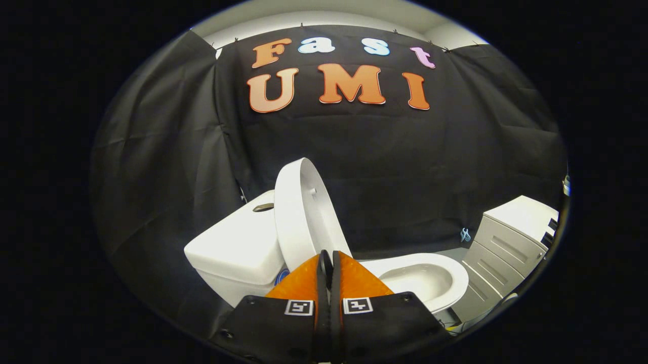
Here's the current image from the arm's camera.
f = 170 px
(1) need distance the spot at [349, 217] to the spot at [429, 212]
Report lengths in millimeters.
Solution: Going straight from the spot at [349, 217] to the spot at [429, 212] covers 578 mm.
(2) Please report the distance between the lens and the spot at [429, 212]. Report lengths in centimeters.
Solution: The spot at [429, 212] sits 102 cm from the camera.
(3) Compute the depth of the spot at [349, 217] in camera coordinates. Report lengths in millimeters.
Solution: Measured from the camera, the spot at [349, 217] is 1049 mm away.
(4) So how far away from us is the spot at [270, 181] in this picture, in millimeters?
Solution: The spot at [270, 181] sits 1023 mm from the camera.
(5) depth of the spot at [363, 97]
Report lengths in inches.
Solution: From the lens, the spot at [363, 97] is about 32 in away.
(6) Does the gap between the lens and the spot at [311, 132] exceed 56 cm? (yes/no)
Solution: yes
